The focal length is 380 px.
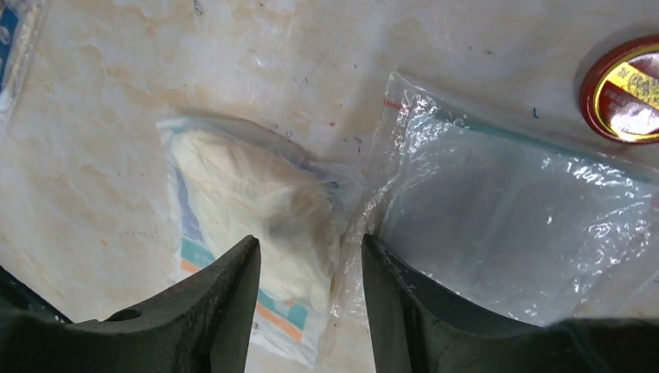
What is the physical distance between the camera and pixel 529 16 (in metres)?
0.10

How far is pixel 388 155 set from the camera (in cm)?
13.2

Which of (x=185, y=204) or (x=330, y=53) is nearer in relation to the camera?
(x=330, y=53)

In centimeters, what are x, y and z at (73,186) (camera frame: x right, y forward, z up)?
(-15.6, 22.2, 0.0)

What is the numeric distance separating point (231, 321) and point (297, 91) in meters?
0.08

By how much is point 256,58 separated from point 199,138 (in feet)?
0.13

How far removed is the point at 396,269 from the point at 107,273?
225 millimetres

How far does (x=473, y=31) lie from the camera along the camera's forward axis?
0.11 meters

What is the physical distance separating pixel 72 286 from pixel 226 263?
24.8 cm

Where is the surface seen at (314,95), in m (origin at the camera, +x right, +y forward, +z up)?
(-0.005, 0.134, 0.032)

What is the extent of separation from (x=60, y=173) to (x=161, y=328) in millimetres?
214

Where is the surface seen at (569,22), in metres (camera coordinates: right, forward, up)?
(0.062, 0.097, 0.042)

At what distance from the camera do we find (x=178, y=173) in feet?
0.59

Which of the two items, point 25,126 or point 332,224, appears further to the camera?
point 25,126

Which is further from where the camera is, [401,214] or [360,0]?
[401,214]

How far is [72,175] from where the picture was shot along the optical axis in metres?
0.22

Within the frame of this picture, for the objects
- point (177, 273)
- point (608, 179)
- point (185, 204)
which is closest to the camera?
point (608, 179)

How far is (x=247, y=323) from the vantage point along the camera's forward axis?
0.12m

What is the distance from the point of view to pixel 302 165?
14.8cm

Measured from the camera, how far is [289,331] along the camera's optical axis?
19.4 centimetres

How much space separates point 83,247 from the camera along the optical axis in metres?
0.25

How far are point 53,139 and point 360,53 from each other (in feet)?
0.63

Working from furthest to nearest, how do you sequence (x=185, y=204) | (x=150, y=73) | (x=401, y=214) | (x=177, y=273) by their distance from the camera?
(x=177, y=273) > (x=185, y=204) > (x=150, y=73) > (x=401, y=214)
